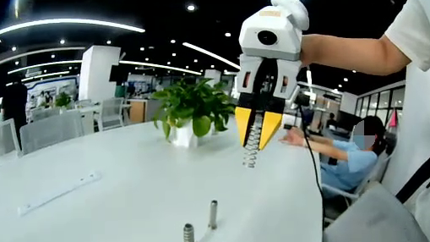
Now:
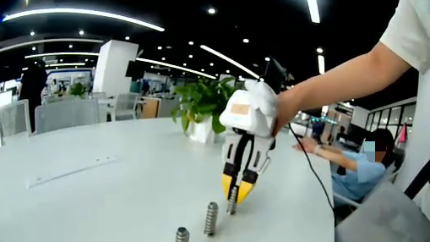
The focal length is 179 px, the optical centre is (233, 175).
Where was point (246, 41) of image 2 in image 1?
[228, 34]
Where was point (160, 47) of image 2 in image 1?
[142, 48]
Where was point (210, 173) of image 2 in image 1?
[192, 182]
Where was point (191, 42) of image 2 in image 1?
[173, 41]
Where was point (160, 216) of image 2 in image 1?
[142, 237]
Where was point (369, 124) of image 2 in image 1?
[359, 110]
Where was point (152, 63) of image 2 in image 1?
[136, 64]
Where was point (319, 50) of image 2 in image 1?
hidden
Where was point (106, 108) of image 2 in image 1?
[92, 116]
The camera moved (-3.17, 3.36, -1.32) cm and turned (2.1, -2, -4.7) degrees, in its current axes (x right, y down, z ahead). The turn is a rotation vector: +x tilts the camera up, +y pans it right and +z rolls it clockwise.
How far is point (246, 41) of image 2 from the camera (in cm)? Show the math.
In image 1: (228, 34)
Lens distortion: too large to triangulate
Depth by eye ≈ 385.7 cm
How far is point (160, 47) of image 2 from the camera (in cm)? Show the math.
In image 1: (142, 48)
Lens distortion: too large to triangulate
Depth by eye ≈ 452.8 cm
